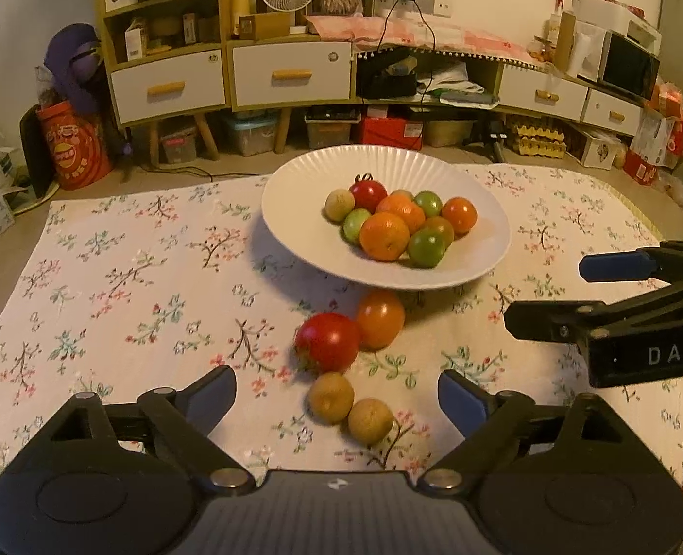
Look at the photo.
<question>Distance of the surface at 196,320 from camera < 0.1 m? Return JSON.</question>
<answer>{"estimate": false}</answer>
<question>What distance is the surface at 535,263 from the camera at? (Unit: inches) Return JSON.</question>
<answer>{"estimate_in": 11.9}</answer>
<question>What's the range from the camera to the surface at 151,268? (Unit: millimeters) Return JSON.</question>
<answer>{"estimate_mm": 279}</answer>
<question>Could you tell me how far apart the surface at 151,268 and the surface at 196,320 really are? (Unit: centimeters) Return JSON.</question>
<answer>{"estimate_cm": 7.8}</answer>
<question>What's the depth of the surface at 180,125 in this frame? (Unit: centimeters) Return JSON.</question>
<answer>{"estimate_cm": 103.2}</answer>
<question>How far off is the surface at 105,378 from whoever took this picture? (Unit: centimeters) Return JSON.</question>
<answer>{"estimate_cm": 20.2}</answer>
